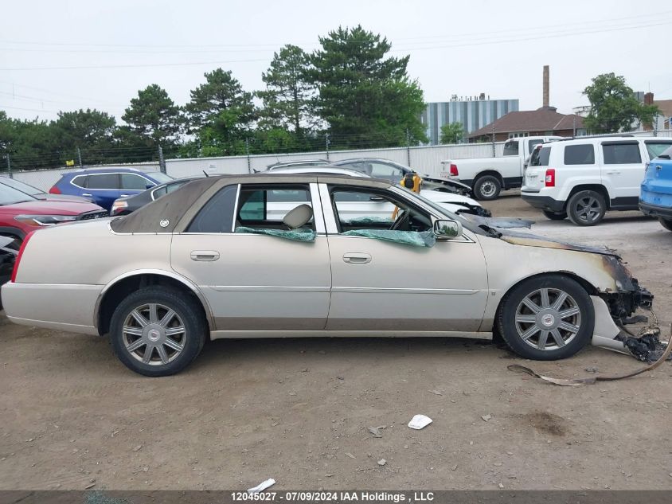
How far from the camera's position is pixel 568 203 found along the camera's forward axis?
37.5 ft

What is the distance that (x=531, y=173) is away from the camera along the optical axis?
12.1 m

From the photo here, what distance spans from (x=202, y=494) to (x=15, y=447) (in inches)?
56.6

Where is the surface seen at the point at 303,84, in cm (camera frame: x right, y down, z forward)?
(-249, -1296, 4344)

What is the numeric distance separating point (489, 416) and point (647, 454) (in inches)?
36.3

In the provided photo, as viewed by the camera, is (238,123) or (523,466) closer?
(523,466)

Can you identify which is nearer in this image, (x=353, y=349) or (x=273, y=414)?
(x=273, y=414)

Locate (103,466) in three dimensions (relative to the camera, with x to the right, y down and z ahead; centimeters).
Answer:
(-137, 126, 332)

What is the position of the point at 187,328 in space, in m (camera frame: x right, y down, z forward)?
(-1.18, 0.61, 4.47)

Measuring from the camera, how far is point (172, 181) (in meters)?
12.6

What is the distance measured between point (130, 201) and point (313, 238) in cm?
871

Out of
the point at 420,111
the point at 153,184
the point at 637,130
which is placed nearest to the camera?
the point at 153,184

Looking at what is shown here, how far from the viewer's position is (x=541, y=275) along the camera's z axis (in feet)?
14.8

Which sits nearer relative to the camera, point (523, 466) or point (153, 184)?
point (523, 466)

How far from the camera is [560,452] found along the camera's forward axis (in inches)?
129

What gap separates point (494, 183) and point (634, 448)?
603 inches

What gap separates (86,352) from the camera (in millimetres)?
5228

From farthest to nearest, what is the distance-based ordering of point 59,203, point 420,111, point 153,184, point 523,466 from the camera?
1. point 420,111
2. point 153,184
3. point 59,203
4. point 523,466

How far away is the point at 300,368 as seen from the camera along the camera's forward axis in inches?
183

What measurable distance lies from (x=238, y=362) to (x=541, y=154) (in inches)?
365

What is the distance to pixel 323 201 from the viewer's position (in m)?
4.65

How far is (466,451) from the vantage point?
333 cm

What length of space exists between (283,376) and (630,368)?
108 inches
